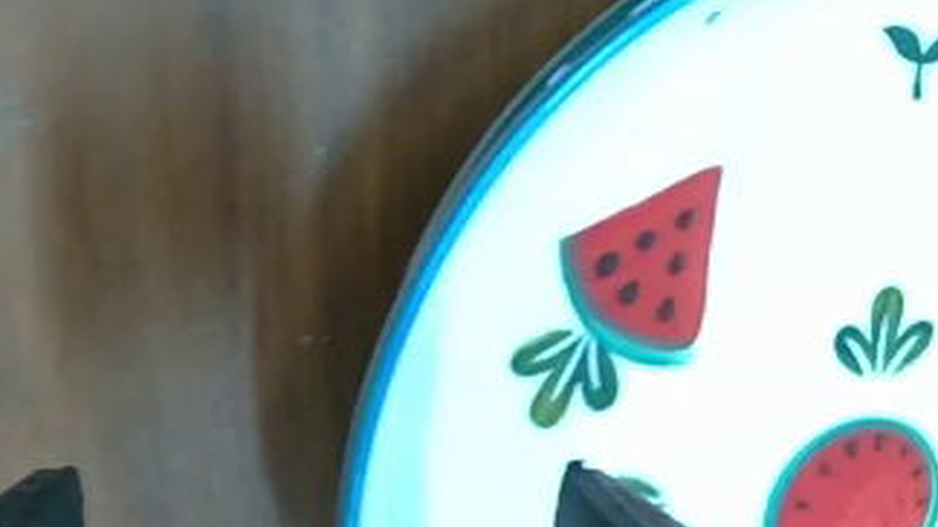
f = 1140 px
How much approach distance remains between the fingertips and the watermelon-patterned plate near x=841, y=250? 2.5 inches
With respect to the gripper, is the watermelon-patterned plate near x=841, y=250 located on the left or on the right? Right
